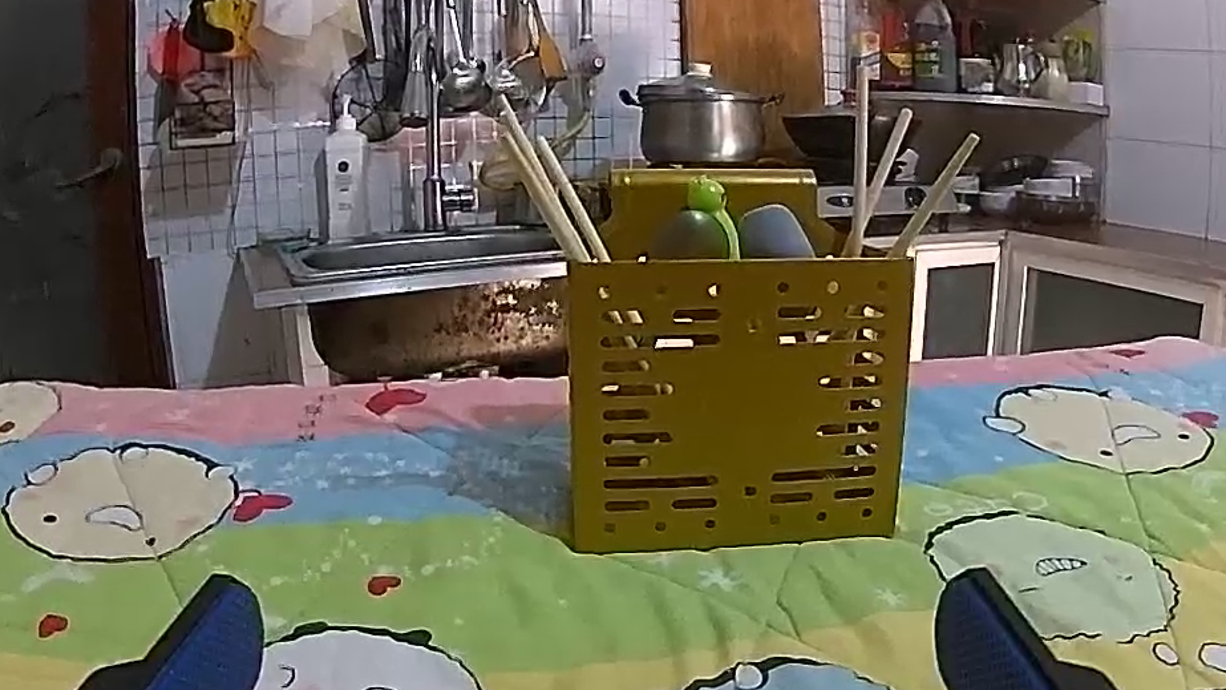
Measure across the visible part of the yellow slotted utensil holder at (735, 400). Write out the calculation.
Physical size ≈ 15.0 cm
Edges: (570, 401), (906, 397)
Apparent size = √((906 - 570)² + (401 - 397)²) = 336 px
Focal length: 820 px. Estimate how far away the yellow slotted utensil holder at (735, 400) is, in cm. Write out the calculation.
Depth = focal length · physical size / apparent size = 820 · 15.0 / 336 = 36.6 cm
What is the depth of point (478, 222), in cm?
166.3
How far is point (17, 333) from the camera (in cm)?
136.6
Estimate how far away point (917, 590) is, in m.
0.303
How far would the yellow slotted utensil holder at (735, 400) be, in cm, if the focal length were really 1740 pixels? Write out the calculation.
Depth = focal length · physical size / apparent size = 1740 · 15.0 / 336 = 77.7 cm
